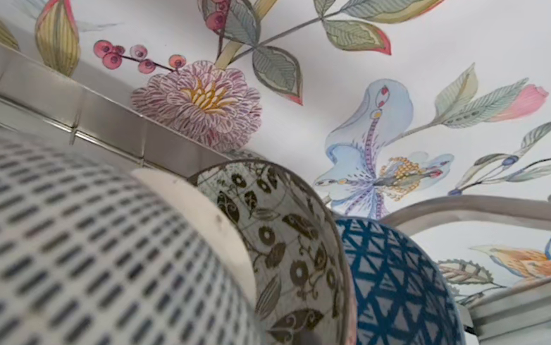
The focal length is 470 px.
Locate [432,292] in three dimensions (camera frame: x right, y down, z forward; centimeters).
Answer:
(6.9, 4.8, 22.4)

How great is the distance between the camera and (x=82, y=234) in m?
0.061

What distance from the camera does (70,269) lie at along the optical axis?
0.057 meters

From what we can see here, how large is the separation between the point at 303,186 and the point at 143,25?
13.7 cm

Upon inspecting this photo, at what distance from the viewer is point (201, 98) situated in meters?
0.310

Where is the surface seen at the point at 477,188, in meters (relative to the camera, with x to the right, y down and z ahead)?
(0.179, 0.010, 0.437)

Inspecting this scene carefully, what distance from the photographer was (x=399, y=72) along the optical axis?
314mm

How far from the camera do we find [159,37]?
0.268 meters

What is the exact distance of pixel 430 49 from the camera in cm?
29.8

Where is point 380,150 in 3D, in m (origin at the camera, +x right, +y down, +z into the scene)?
(0.083, -0.019, 0.384)

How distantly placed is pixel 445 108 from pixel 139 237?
31.7 cm

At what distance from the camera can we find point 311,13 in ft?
0.875

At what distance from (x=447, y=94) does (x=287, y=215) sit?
0.176m

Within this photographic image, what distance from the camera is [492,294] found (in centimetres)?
60.4

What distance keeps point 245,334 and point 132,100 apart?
250mm

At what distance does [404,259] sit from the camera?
237 mm

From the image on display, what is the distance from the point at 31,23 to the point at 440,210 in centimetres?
24.9
